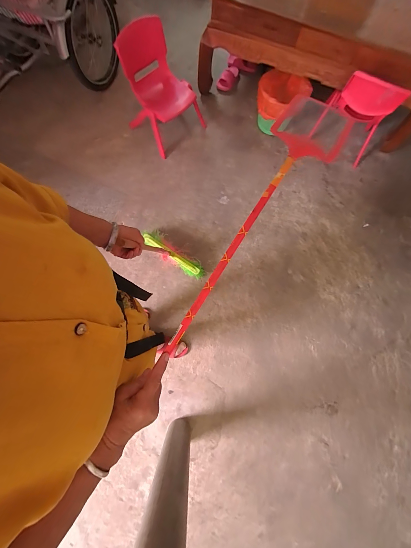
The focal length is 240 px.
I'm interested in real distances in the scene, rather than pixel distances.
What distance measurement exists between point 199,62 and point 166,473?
2150mm

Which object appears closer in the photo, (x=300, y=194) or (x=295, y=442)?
(x=295, y=442)

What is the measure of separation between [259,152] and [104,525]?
7.184 feet

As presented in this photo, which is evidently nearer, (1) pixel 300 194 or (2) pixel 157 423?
(2) pixel 157 423

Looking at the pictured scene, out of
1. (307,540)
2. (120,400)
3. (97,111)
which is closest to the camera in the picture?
(120,400)

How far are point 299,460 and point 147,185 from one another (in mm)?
1703

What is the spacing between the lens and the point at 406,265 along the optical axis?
4.594 ft

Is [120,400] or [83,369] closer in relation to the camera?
[83,369]

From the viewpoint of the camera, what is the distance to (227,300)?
1348 mm

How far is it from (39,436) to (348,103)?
1.759m

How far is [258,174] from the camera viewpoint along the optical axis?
1.622 metres

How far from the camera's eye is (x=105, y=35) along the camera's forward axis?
1.336m

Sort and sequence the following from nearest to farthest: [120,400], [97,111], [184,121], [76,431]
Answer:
[76,431] < [120,400] < [97,111] < [184,121]

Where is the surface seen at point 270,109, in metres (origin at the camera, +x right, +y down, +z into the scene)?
(0.385, -0.967, 1.407)

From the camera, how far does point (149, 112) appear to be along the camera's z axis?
1329 mm

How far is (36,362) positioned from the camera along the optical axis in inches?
8.19

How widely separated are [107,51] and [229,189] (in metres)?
1.023

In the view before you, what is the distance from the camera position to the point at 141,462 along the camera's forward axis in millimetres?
1115

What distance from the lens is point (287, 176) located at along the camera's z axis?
1.554 m

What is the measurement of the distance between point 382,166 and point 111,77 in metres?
1.779

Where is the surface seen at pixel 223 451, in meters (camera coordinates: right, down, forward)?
(0.086, 0.867, 1.167)

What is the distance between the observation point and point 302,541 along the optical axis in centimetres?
106.5

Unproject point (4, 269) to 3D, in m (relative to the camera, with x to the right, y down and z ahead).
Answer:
(-0.169, -0.003, 0.201)
